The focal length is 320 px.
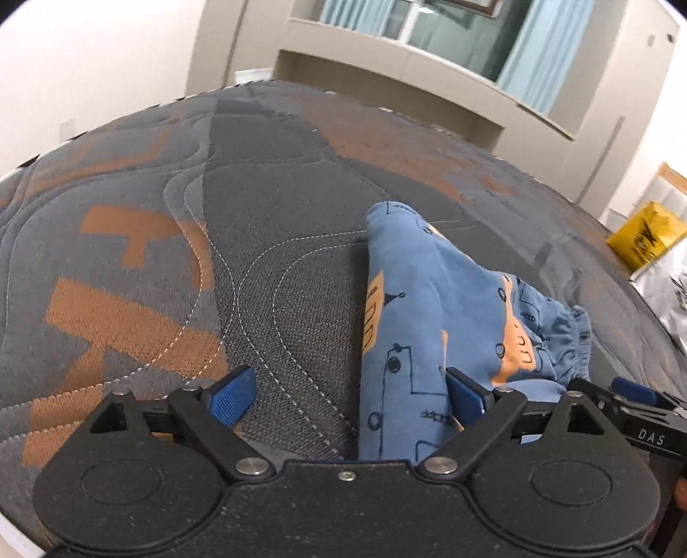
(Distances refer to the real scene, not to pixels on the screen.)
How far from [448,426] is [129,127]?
21.58 inches

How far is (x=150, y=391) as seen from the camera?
0.12 meters

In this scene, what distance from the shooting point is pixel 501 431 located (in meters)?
0.07

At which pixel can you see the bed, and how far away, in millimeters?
[150,241], 197 millimeters

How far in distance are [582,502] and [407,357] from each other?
108 mm

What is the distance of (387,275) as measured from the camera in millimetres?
181

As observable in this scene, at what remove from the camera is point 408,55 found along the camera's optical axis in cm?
132.3

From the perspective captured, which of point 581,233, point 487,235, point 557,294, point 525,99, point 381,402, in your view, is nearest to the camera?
point 381,402

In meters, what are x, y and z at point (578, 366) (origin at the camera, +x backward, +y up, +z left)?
(-0.195, -0.053, -0.175)

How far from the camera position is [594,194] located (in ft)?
5.31

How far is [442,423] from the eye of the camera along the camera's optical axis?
0.13 meters

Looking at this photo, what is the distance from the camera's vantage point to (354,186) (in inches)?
15.19

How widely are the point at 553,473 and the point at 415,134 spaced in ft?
3.25

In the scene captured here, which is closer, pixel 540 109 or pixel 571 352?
pixel 571 352

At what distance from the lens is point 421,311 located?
0.517 ft

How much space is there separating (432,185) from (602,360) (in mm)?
375

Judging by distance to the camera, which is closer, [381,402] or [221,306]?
[381,402]

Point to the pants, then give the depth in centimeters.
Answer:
(434, 318), 15.7 centimeters

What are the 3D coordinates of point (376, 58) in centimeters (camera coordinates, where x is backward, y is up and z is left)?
(-135.3, 128.1, -14.6)
